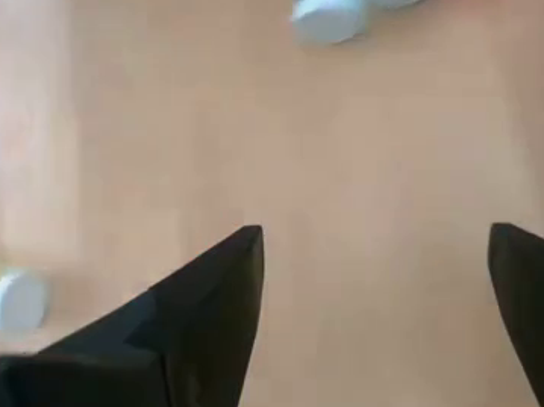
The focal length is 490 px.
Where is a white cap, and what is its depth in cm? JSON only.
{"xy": [15, 300], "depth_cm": 20.0}
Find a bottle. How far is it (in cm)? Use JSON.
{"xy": [329, 6], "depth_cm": 18.1}
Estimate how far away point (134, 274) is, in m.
0.208
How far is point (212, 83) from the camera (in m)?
0.215
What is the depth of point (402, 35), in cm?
19.6
